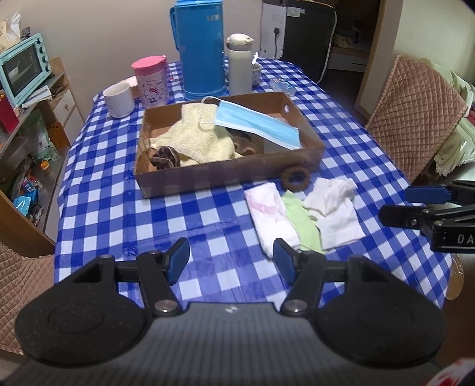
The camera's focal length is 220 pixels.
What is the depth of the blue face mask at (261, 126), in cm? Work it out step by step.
True span ≈ 17.8 cm
Edges: (216, 111), (300, 139)
Span in pixels = √((300 - 216)² + (139 - 111)²) = 89 px
Distance from the camera = focal length · true span / span in pixels = 220 · 17.8 / 89 = 44.0 cm
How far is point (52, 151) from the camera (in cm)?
88.9
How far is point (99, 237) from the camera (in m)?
0.33
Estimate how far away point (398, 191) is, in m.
0.39
